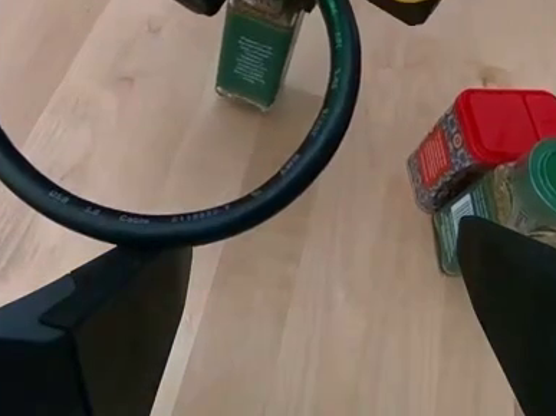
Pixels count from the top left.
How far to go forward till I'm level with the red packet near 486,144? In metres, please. 0.138 metres from the fingertips.
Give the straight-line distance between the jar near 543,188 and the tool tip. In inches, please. About 5.8 inches from the jar near 543,188.
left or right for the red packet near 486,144 My answer: right.
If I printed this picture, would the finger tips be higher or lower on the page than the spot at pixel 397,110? The finger tips are lower in the picture.
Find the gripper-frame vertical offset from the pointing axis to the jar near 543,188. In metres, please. Go 0.027 metres down.
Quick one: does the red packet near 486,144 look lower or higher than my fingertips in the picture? In the picture, the red packet near 486,144 appears higher than the fingertips.
